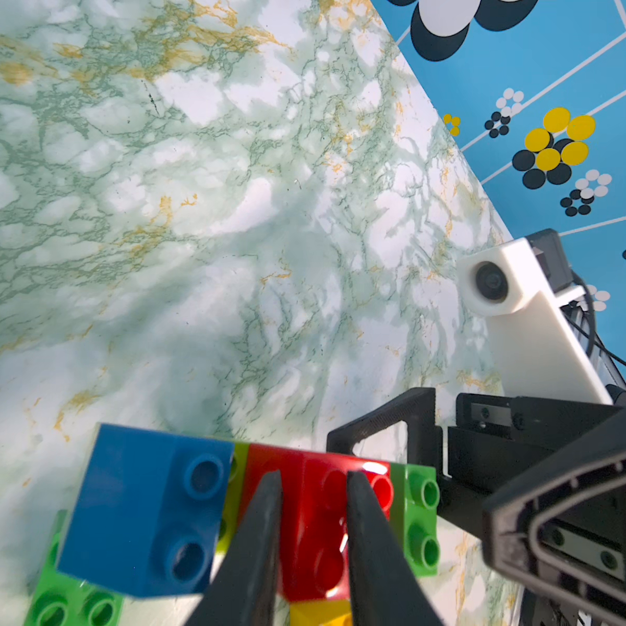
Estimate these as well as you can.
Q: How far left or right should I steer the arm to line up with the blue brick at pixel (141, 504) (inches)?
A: left by 1.5
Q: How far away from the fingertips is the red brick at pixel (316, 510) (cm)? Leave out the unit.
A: 0.5
